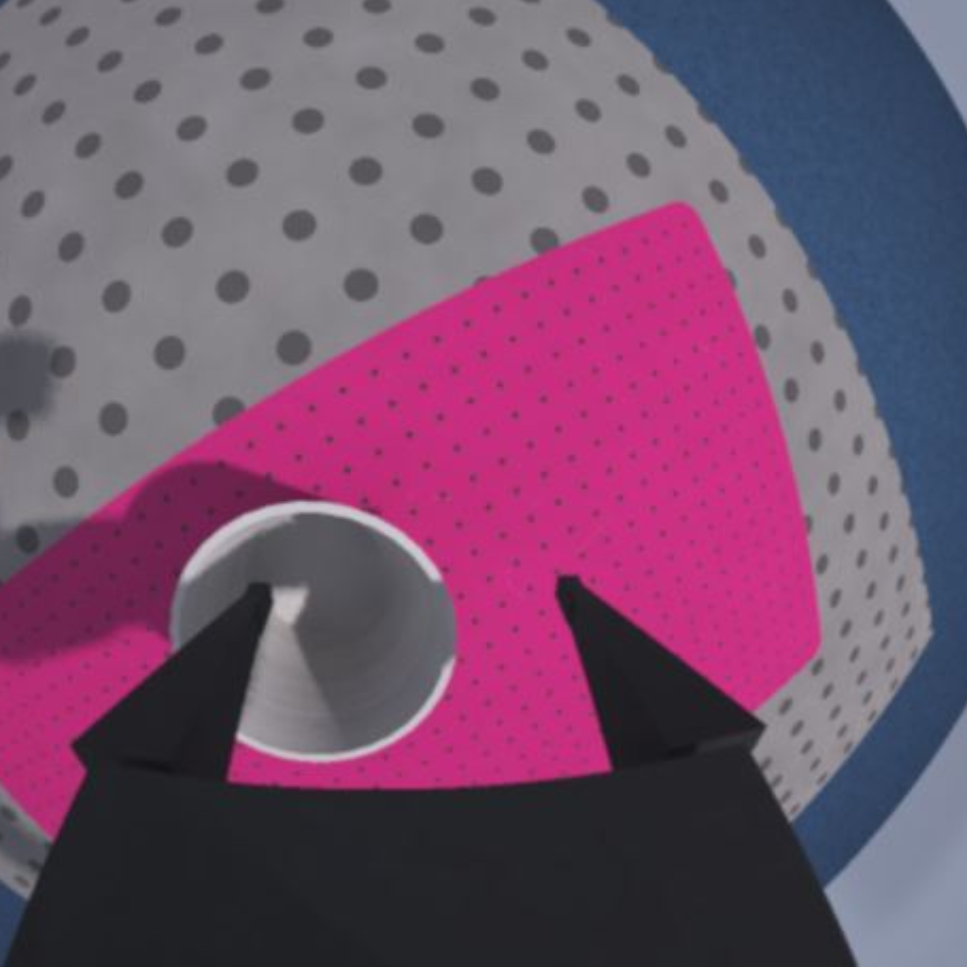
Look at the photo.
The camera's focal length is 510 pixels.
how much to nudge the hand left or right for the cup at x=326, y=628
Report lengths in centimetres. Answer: left by 4.0cm
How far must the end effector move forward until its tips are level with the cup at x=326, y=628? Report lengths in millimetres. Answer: 58mm
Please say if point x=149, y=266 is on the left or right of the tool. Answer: left
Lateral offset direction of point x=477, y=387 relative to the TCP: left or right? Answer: right
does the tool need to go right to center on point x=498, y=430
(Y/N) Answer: Y
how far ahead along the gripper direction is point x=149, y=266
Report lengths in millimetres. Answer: 96mm
